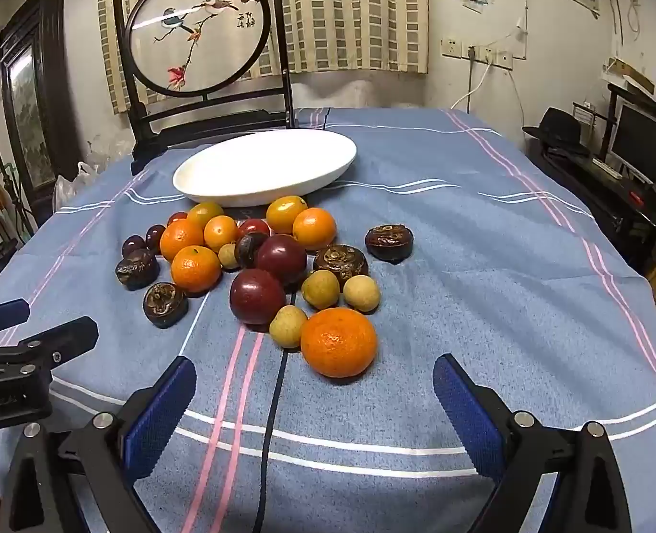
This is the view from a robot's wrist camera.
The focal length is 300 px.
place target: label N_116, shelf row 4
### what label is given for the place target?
it's N_116

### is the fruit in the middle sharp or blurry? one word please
sharp

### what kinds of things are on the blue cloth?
assorted fruits and a white plate

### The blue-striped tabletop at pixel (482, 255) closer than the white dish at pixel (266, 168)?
yes

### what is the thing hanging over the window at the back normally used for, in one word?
shade

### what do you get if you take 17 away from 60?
43

